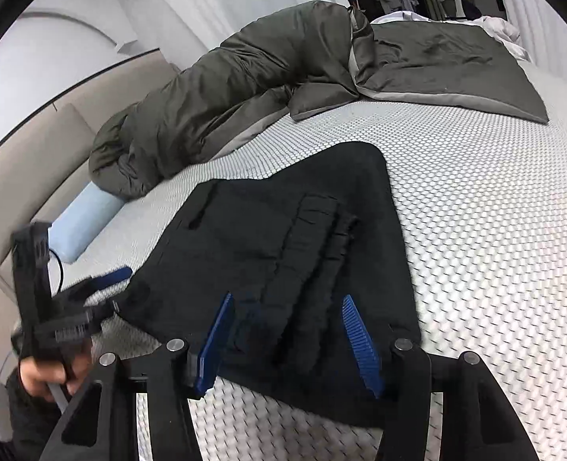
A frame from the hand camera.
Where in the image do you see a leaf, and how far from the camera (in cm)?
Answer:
No leaf visible
Does the photo show a light blue pillow?
Answer:
Yes
How far away from the viewer does the rumpled dark green duvet @ (x=277, y=71) sit?
Answer:
64.1 centimeters
What depth would a depth sensor at the camera report for pixel (x=397, y=292)?
Answer:
16.7 centimeters
What is the distance between the camera and pixel (x=424, y=376)?
Answer:
5.2 centimeters
